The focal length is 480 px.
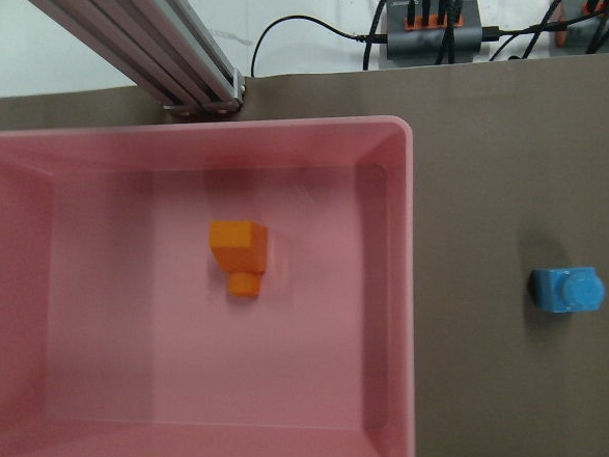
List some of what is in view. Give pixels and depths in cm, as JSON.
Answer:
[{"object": "aluminium post", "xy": [137, 42], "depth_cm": 29.4}]

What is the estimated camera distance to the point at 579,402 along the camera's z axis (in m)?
0.370

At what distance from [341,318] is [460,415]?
121 millimetres

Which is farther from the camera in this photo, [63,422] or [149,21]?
[63,422]

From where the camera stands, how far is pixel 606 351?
1.217 feet

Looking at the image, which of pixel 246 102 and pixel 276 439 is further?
pixel 246 102

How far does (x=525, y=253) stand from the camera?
384 millimetres

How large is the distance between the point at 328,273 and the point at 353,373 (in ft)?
0.275

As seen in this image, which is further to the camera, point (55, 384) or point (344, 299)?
point (55, 384)

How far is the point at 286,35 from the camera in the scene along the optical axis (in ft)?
1.750

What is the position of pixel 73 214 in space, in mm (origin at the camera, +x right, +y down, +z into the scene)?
(-207, -13, 434)

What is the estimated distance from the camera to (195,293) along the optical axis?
1.359 ft

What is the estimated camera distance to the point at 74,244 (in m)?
0.432

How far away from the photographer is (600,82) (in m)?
0.385

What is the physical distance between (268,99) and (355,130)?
0.125 m

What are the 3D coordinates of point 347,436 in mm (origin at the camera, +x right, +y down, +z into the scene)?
(34, 165, 380)

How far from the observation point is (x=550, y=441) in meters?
0.371

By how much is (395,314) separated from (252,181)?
0.541ft
